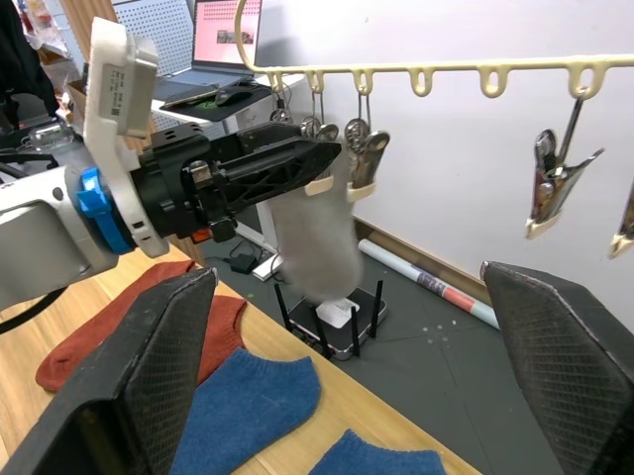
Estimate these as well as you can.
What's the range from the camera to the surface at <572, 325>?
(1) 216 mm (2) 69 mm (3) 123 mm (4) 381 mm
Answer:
(2)
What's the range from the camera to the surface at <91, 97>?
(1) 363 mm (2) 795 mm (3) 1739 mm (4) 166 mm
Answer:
(4)
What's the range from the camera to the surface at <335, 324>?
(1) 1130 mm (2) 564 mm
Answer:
(1)
